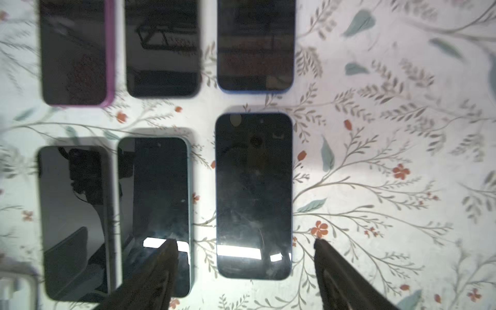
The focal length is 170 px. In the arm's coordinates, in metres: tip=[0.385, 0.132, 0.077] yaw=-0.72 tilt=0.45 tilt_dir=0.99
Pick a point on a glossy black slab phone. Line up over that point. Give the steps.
Glossy black slab phone: pixel (162, 55)
Spot straight below the gripper: (249, 204)
Gap right in the image ≈ -0.081 m
Gap up in the image ≈ 0.132 m
Image right, in the arm's axes = (cos(yaw), sin(yaw)) = (cos(-0.72), sin(-0.72)) = (0.752, -0.659)
Image up, in the arm's axes = (-sin(yaw), cos(yaw)) = (0.659, 0.752)
Move = gap right * image right + gap up * image up = -0.081 * (0.752, -0.659) + 0.132 * (0.659, 0.752) = (0.026, 0.153) m
Target = tip + move = (0.385, 0.132) + (0.026, 0.153) = (0.411, 0.285) m
Distance to move = sqrt(0.026^2 + 0.153^2) = 0.155 m
Lined up before moving (within 0.02 m)? 0.155 >= 0.02, so no
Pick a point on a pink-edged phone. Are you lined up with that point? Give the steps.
Pink-edged phone: pixel (76, 24)
Spot straight below the gripper: (249, 204)
Gap right in the image ≈ -0.162 m
Gap up in the image ≈ 0.159 m
Image right, in the arm's axes = (cos(yaw), sin(yaw)) = (cos(-0.72), sin(-0.72)) = (0.752, -0.659)
Image up, in the arm's axes = (-sin(yaw), cos(yaw)) = (0.659, 0.752)
Move = gap right * image right + gap up * image up = -0.162 * (0.752, -0.659) + 0.159 * (0.659, 0.752) = (-0.017, 0.226) m
Target = tip + move = (0.385, 0.132) + (-0.017, 0.226) = (0.368, 0.358) m
Distance to move = sqrt((-0.017)^2 + 0.226^2) = 0.227 m
Lined up (within 0.02 m)? 0.227 >= 0.02, so no
